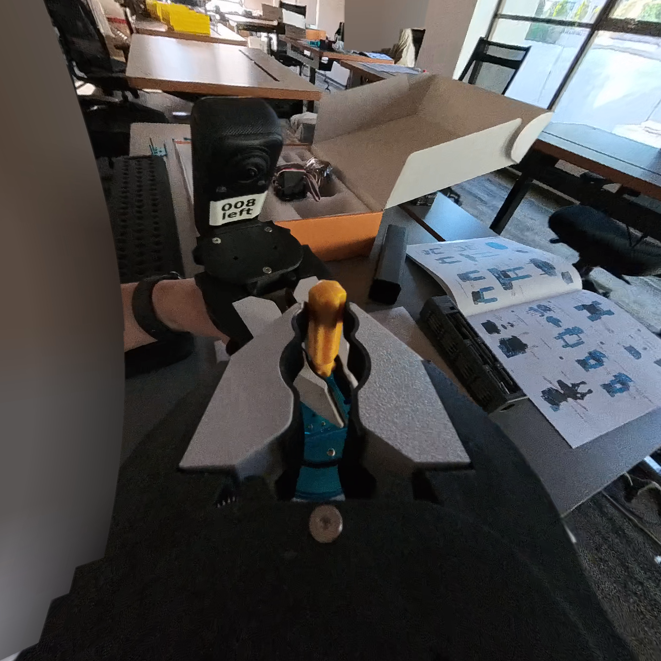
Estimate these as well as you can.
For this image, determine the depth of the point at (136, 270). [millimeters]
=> About 387 millimeters.
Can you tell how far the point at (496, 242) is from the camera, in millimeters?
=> About 613 millimeters.
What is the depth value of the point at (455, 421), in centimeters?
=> About 7.4 centimeters.
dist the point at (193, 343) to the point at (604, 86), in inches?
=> About 160.9 inches.
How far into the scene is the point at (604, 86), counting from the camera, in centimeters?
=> About 251.4 centimeters.
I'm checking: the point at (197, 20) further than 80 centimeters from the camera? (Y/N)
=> Y.
